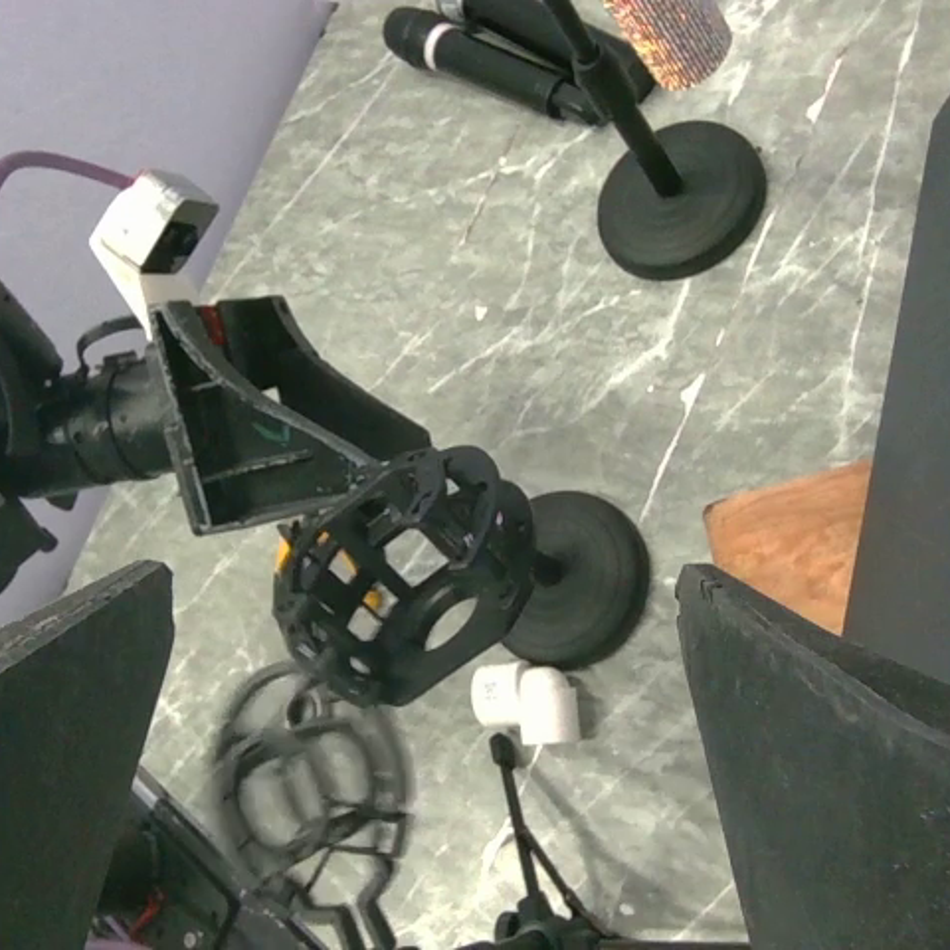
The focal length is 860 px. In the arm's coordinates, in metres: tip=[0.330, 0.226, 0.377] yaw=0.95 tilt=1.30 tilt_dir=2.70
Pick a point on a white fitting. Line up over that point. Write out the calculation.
White fitting: at (531, 703)
Spot straight below the gripper: (830, 728)
Gap right in the picture ≈ -0.153 m
Gap up in the picture ≈ 0.017 m
Picture right, in the arm's axes = (cos(yaw), sin(yaw)) = (cos(0.95), sin(0.95)) = (0.582, 0.813)
Picture up, in the arm's axes = (-sin(yaw), cos(yaw)) = (-0.813, 0.582)
Move = gap right * picture right + gap up * picture up = -0.153 * (0.582, 0.813) + 0.017 * (-0.813, 0.582) = (-0.103, -0.114) m
Goal = tip + move = (0.330, 0.226) + (-0.103, -0.114) = (0.227, 0.112) m
Length of the move = sqrt((-0.103)^2 + (-0.114)^2) = 0.154 m
Lined up before moving (within 0.02 m)? 0.154 >= 0.02, so no
